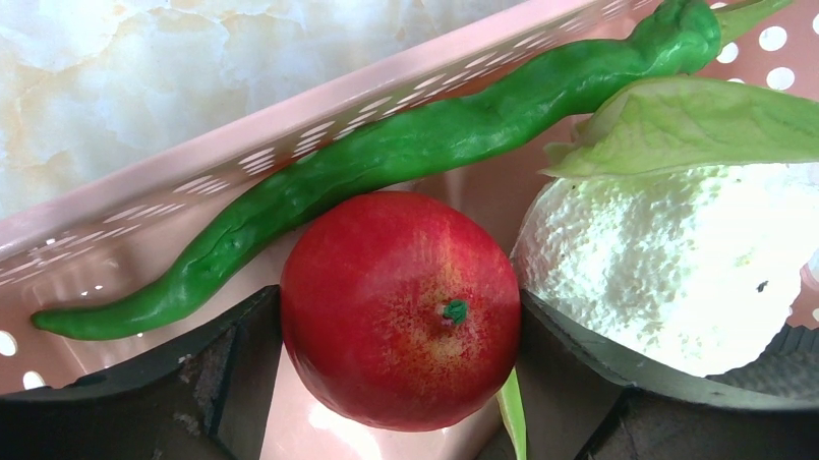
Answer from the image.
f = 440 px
Tell me the gap between the fingertips and the long green pepper. No need to be exact. Spell it out. -> Fifty-nine millimetres.
Estimate the distance from the fingertips to the white cauliflower. No need to be exact. Spell it out. -> Eighty millimetres.
